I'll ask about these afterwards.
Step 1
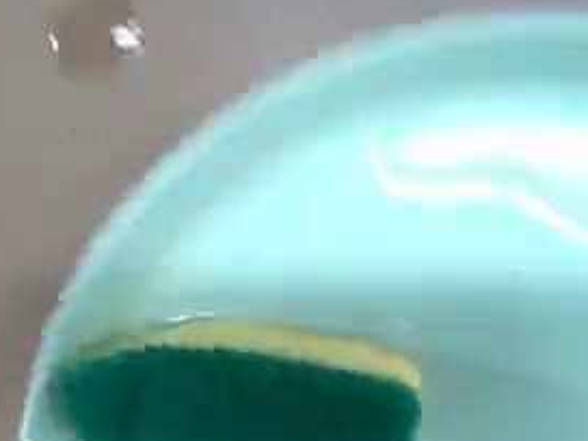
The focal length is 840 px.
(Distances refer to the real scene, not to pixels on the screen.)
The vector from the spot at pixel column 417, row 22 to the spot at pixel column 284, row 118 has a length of 3.2 centimetres.
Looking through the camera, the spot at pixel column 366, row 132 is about 15.3 centimetres away.
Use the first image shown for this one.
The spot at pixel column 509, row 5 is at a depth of 15.7 centimetres.
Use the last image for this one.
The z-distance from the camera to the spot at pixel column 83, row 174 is 17.0 centimetres.
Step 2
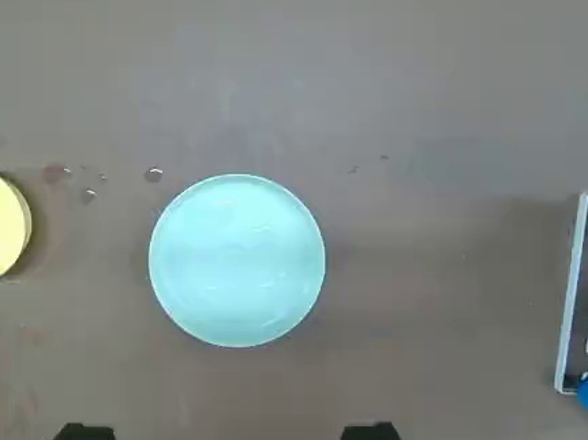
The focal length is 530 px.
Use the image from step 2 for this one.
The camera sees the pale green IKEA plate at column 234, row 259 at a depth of 55.9 centimetres.
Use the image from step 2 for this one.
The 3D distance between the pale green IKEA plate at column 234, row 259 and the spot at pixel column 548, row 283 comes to 34.4 centimetres.
